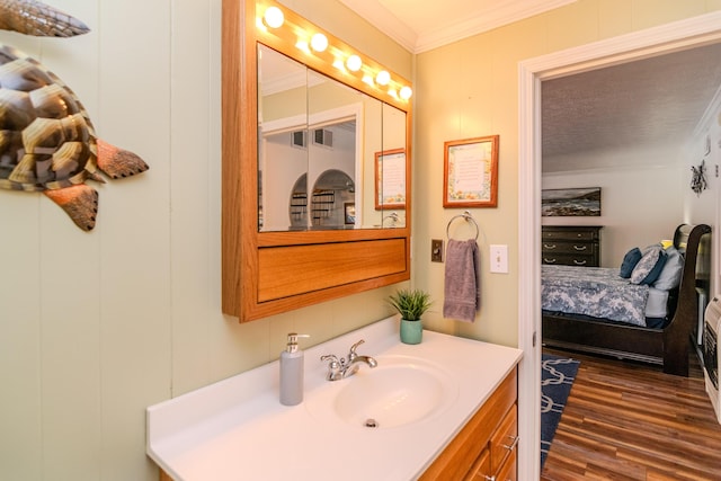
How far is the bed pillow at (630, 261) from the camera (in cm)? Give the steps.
Endpoints: (638, 247), (621, 277)
Real size: about 38.6 cm
Size in pixels = sqrt((638 - 621)^2 + (277 - 247)^2) = 34 px
Focal length: about 370 px
Depth = focal length * real size / size in pixels = 370 * 38.6 / 34 = 420.1 cm
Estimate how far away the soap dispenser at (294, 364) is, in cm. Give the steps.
Endpoints: (295, 332), (288, 406)
Real size: about 21.5 cm
Size in pixels = sqrt((295 - 288)^2 + (406 - 332)^2) = 74 px
Depth = focal length * real size / size in pixels = 370 * 21.5 / 74 = 107.5 cm
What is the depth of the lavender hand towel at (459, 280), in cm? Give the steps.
Endpoints: (463, 240), (461, 321)
Real size: about 35.6 cm
Size in pixels = sqrt((463 - 461)^2 + (321 - 240)^2) = 81 px
Depth = focal length * real size / size in pixels = 370 * 35.6 / 81 = 162.6 cm
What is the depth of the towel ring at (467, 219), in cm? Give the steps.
Endpoints: (445, 228), (479, 228)
Real size: about 15.2 cm
Size in pixels = 479 - 445 = 34 px
Depth = focal length * real size / size in pixels = 370 * 15.2 / 34 = 165.4 cm
